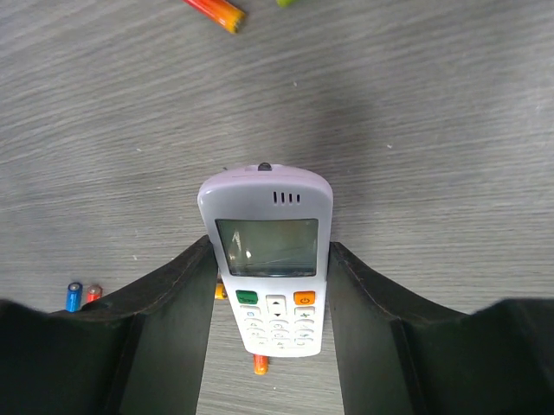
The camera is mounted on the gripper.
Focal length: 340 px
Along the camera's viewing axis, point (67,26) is 7 inches out.
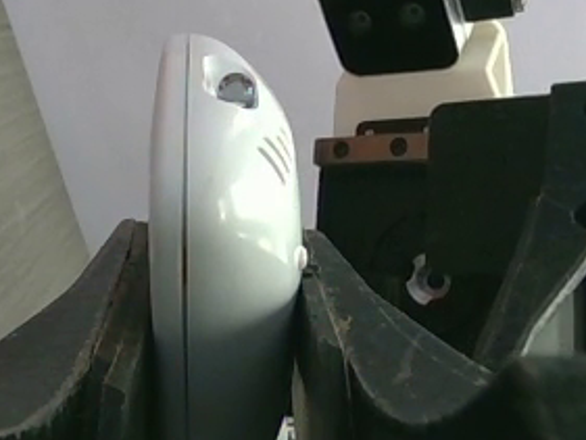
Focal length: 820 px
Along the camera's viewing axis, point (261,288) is 4 inches out.
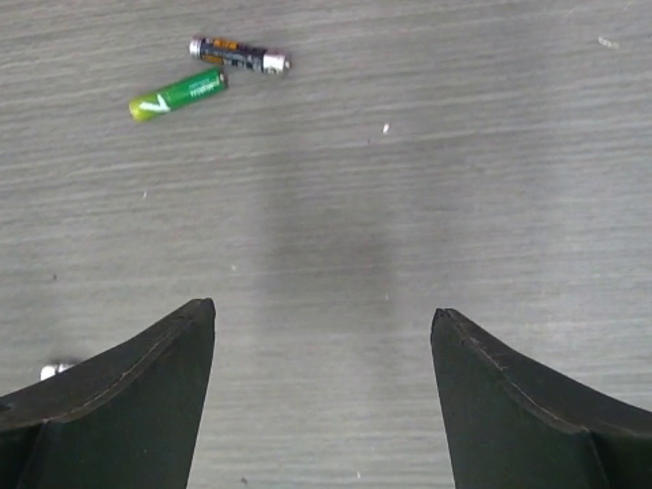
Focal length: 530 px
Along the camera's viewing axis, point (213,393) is 10 inches out.
